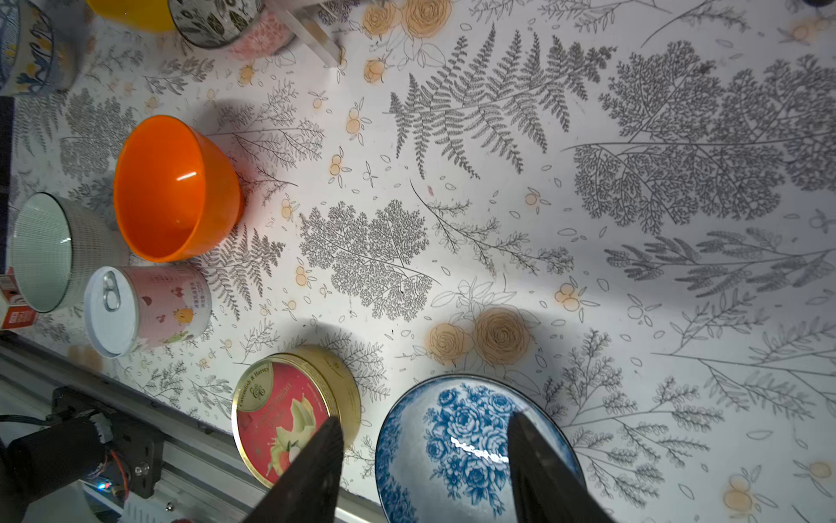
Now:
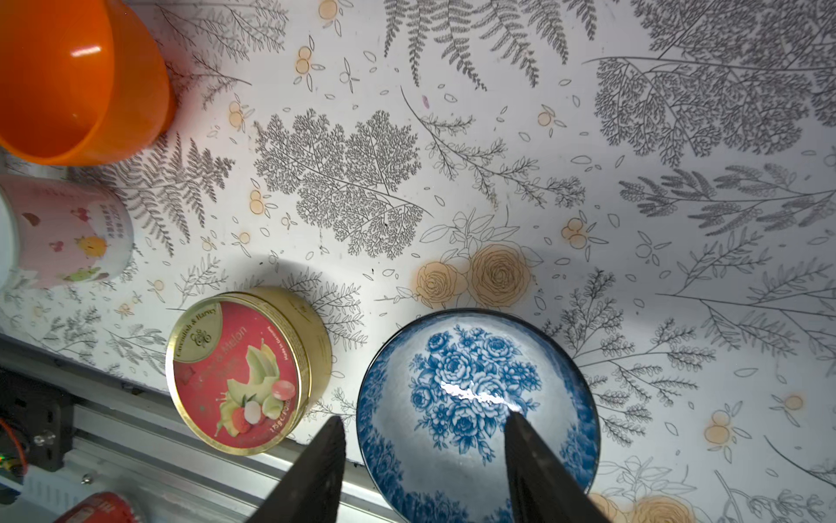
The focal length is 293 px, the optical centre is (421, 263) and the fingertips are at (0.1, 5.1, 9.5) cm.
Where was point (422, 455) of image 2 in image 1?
[437, 504]
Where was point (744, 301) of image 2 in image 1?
[746, 361]
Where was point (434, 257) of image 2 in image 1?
[443, 319]
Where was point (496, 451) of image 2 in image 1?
[506, 504]
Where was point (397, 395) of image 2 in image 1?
[413, 446]
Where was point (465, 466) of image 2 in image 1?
[476, 517]
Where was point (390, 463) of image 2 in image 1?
[406, 509]
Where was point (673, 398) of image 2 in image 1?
[684, 459]
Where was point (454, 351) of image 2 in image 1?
[463, 406]
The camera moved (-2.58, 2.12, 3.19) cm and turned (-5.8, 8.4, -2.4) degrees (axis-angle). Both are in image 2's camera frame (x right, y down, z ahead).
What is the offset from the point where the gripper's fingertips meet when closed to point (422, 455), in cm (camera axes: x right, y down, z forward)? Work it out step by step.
Same point in image 1: (437, 504)
Lens distortion: small
Corrected for the turn = (437, 504) rotated by (5.8, -8.4, 2.4) degrees = (385, 459)
Shift in x = 385 - 422 = -37 px
Pixels from centre = 385 - 421 = -36 px
Depth = (focal length * move right - pixels from centre * move ahead) / shift = (293 * (-2.58) - (-36) * 3.19) / (-37) = (-755.94 - (-114.84)) / (-37) = -641.1 / (-37) = 17.3 cm
Right of the camera: about 0.0 cm
Down from the camera: about 10.6 cm
Offset = (right, down, depth) - fingertips = (0.0, 10.6, 17.3) - (0.1, 5.1, 9.5) = (-0.1, 5.5, 7.8) cm
Would closing now pinch that exact spot? no
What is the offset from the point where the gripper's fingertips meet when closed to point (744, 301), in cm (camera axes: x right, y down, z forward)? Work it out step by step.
Same point in image 1: (746, 361)
Lens distortion: small
Corrected for the turn = (746, 361) rotated by (5.8, -8.4, 2.4) degrees = (653, 329)
Shift in x = 653 - 744 = -91 px
Pixels from centre = 653 - 421 = 232 px
Depth = (focal length * move right - pixels from centre * move ahead) / shift = (293 * (-2.58) - 232 * 3.19) / (-91) = (-755.94 - 740.08) / (-91) = -1496.02 / (-91) = 16.4 cm
Right of the camera = (x - centre x) * depth / focal length = (744 - 421) * 16.4 / 293 = 18.1 cm
Down from the camera = (y - centre y) * depth / focal length = (301 - 263) * 16.4 / 293 = 2.1 cm
Offset = (right, down, depth) - fingertips = (18.1, 2.1, 16.4) - (0.1, 5.1, 9.5) = (18.0, -3.0, 6.9) cm
Would closing now pinch that exact spot? no
